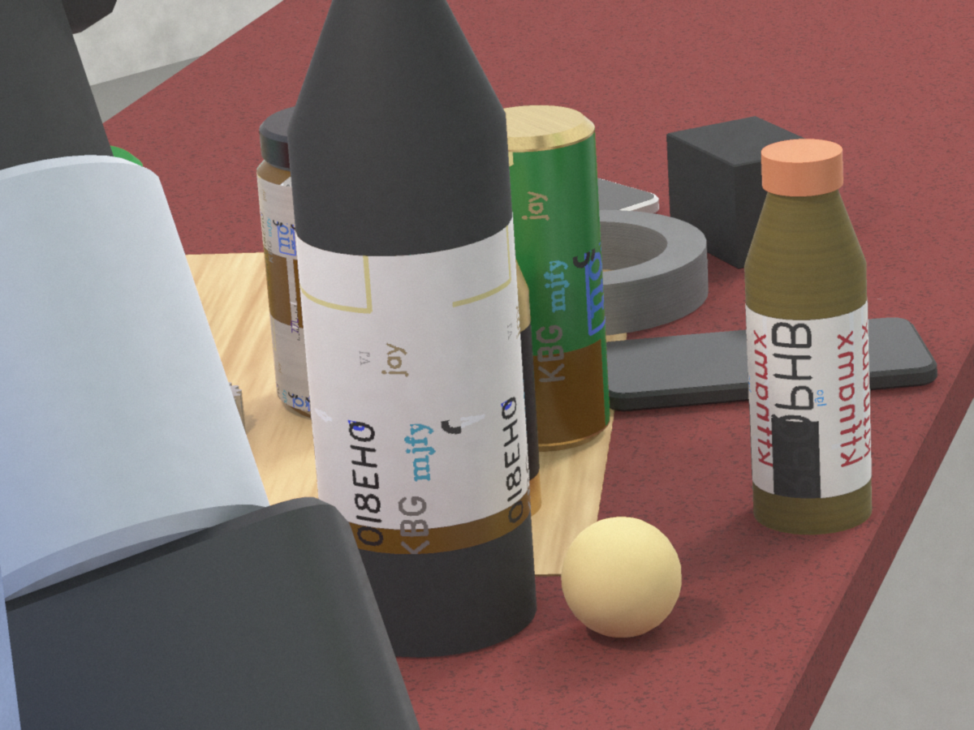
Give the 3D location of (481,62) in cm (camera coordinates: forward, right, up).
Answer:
(192.0, -0.3, 17.8)

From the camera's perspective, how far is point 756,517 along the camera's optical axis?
1255 millimetres

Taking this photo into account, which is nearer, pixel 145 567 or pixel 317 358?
pixel 145 567

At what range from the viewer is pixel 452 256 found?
1108 millimetres

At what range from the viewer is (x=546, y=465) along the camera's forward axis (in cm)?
131.8

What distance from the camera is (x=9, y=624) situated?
0.627 m

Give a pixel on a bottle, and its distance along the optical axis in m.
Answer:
(808,347), 1.212 m

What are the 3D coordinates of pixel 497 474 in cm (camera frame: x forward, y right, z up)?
(114.4, 0.4, -3.8)

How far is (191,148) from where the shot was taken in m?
1.788

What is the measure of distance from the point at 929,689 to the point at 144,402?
255.8 centimetres

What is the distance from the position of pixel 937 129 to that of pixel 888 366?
38.3 cm

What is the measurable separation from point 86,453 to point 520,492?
1.785ft

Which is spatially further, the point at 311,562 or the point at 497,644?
the point at 497,644

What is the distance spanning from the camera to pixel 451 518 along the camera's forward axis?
1139 mm

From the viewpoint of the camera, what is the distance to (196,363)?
642 millimetres

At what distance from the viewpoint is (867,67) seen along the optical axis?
6.088 feet

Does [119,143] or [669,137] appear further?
[119,143]

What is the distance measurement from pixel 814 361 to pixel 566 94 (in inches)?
25.62
